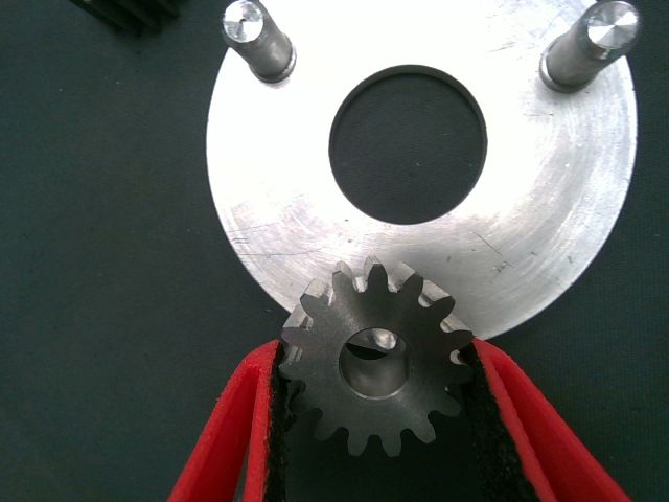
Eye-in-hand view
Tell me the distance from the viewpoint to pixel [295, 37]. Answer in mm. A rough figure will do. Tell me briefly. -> Roughly 133 mm from the viewpoint.
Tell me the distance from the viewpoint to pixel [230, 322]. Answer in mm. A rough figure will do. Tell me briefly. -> Roughly 153 mm from the viewpoint.
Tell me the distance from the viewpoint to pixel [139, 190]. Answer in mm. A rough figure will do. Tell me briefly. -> Roughly 153 mm from the viewpoint.
